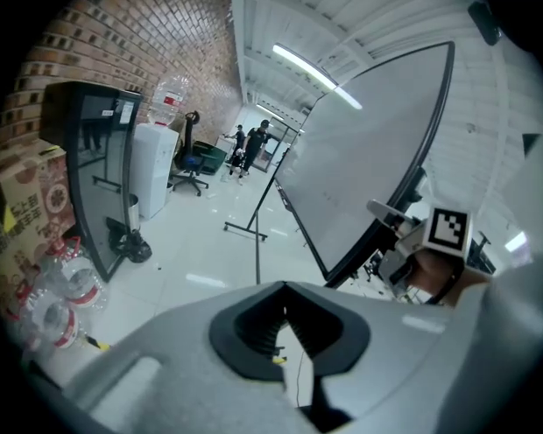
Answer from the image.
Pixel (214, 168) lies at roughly 164 centimeters from the camera.
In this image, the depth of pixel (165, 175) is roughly 99 centimeters.
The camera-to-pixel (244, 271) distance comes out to 108 centimeters.
